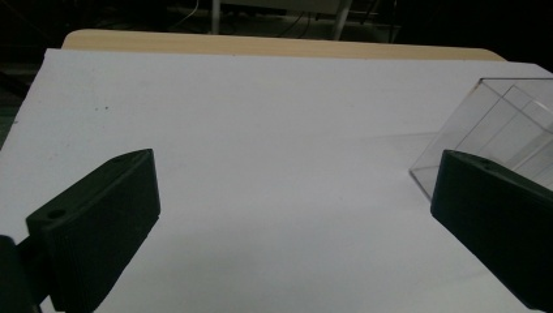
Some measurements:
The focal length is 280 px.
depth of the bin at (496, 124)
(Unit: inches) 7.6 inches
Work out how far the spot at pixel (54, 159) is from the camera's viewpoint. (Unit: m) 0.212 meters
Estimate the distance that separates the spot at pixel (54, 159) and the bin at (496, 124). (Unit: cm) 32.1 centimeters
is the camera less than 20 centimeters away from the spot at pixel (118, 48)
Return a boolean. false
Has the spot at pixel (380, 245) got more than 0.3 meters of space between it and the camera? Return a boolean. false
